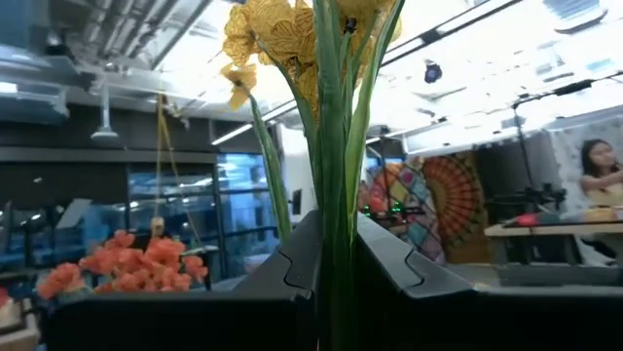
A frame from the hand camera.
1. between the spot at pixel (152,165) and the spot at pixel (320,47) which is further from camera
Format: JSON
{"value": "spot at pixel (152,165)"}
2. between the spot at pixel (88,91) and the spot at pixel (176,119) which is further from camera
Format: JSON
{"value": "spot at pixel (176,119)"}
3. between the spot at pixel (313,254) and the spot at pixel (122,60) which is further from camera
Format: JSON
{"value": "spot at pixel (122,60)"}
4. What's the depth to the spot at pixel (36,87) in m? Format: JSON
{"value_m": 3.05}
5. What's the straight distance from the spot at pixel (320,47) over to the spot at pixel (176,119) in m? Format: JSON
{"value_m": 4.79}
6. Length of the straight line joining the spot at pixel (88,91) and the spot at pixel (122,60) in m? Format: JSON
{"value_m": 0.66}
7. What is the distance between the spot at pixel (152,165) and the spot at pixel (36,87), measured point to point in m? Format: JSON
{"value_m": 1.48}
